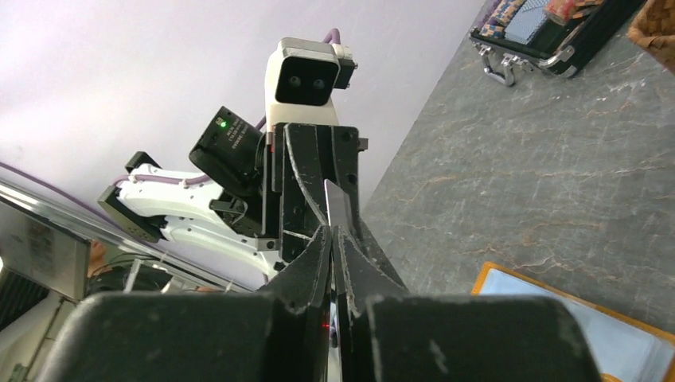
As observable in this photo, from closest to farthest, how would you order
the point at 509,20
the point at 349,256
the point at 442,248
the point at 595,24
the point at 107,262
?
the point at 349,256, the point at 595,24, the point at 442,248, the point at 509,20, the point at 107,262

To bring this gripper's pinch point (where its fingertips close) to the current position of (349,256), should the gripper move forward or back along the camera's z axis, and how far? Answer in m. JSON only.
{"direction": "back", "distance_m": 0.046}

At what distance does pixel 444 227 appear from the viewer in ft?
1.50

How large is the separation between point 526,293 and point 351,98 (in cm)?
63.0

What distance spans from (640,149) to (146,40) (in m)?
0.84

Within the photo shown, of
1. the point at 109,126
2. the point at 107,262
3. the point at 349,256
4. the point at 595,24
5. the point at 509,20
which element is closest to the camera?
the point at 349,256

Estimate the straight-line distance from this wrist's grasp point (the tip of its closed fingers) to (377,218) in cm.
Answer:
54.7

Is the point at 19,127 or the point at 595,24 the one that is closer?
the point at 595,24

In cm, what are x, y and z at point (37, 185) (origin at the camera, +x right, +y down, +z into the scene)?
(-65.8, -1.6, 75.2)

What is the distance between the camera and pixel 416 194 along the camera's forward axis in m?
0.58

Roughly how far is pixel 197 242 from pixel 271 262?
11.9cm

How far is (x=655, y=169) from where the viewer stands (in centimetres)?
24.8

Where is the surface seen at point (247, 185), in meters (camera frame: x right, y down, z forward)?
(-0.088, -0.007, 0.343)

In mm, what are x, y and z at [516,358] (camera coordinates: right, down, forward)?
(16, 15, 30)

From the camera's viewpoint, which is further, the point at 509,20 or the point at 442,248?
the point at 509,20

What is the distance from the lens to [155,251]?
2.681ft

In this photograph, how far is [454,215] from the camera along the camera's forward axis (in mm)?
452

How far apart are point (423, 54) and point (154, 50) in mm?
604

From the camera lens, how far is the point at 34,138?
73.0cm

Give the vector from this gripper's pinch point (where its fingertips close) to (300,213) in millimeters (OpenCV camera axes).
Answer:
(-24, -2, 97)

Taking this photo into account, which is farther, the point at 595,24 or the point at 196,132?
the point at 196,132

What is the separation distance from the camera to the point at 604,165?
0.938 feet

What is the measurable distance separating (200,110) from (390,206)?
0.47 metres

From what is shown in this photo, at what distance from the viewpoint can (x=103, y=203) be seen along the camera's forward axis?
1.534ft

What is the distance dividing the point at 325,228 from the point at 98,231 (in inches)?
33.33

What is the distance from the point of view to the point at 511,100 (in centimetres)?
45.9

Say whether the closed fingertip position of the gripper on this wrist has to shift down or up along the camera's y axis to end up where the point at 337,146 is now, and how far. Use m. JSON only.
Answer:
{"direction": "up", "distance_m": 0.049}
